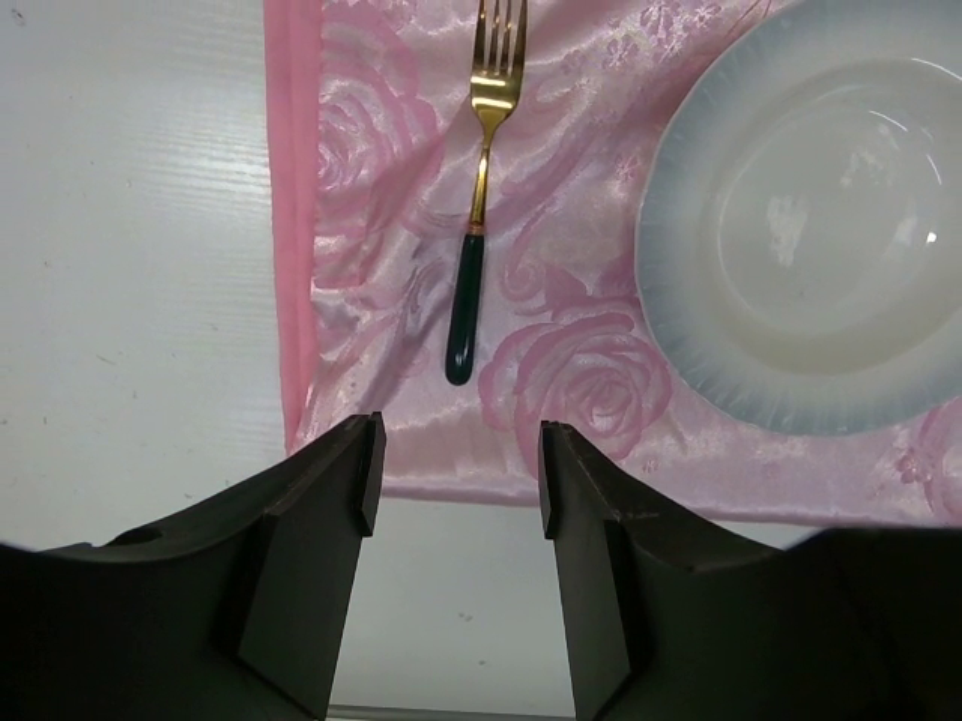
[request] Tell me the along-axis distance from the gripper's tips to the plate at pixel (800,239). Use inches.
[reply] 6.3 inches.
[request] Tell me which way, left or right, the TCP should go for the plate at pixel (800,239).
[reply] Right.
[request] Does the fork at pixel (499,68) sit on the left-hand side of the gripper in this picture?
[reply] No.
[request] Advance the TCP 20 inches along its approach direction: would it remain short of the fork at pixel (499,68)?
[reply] No.
